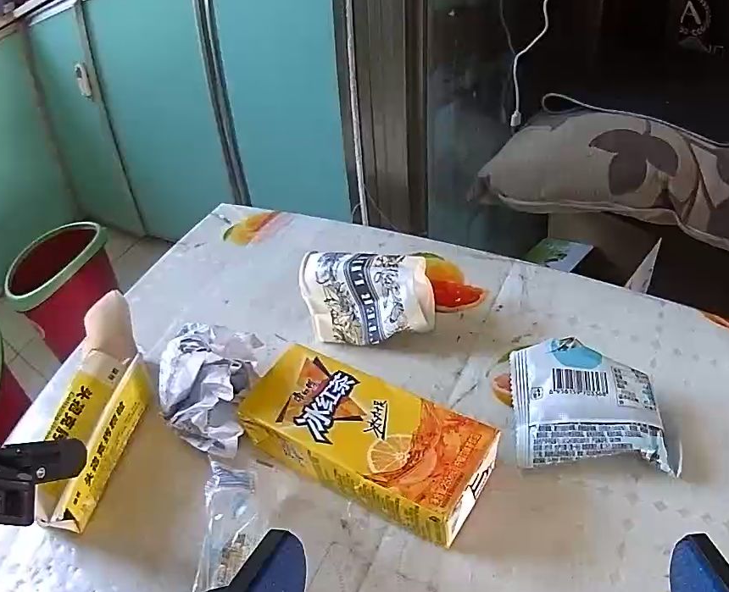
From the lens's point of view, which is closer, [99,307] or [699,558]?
[699,558]

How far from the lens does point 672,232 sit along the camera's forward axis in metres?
0.607

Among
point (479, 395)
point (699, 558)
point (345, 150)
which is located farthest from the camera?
point (345, 150)

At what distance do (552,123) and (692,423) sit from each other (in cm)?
44.7

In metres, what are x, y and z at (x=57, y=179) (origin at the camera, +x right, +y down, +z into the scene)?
(-0.992, -0.408, 1.440)

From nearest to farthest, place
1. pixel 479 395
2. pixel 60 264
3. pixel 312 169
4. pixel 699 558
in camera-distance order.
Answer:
pixel 699 558
pixel 479 395
pixel 312 169
pixel 60 264

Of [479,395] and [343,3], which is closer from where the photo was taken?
[479,395]

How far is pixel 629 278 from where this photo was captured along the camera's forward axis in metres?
0.668

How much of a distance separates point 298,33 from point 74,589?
2.356 feet

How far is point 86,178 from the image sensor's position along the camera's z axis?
137.6 cm

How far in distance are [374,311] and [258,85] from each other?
0.622 metres

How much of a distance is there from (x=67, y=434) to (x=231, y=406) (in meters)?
0.117

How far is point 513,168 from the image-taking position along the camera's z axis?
0.593 metres

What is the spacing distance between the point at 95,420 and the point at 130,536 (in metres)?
0.077

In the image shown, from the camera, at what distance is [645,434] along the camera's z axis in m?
0.243

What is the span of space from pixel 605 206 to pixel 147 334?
47.9 cm

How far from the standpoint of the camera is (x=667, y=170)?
1.600ft

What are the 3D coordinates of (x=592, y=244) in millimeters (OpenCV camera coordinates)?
(316, -82, 692)

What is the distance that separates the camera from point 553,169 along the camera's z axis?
0.560m

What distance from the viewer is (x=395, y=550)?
240mm

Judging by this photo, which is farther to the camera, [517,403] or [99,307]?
[99,307]

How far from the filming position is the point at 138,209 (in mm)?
1300

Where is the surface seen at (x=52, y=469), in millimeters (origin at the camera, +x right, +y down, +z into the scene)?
(-148, 69, 201)
